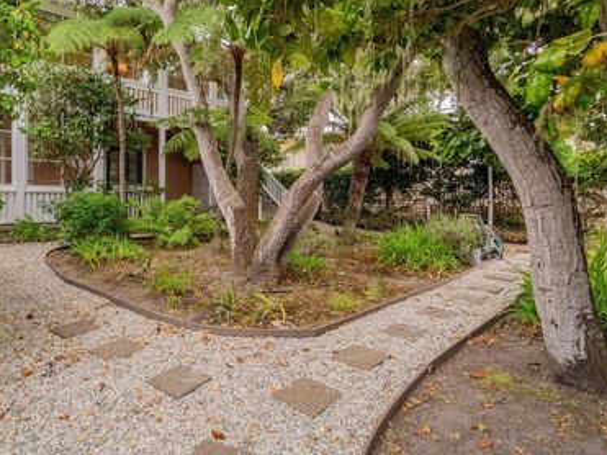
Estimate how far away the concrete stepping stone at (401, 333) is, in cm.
360.5
